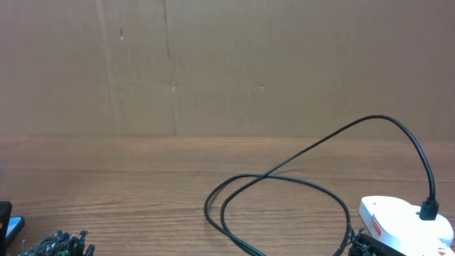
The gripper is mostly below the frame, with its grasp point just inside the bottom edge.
Report fingertip-to-black connector at (429,206) range. Answer: around 30.9cm
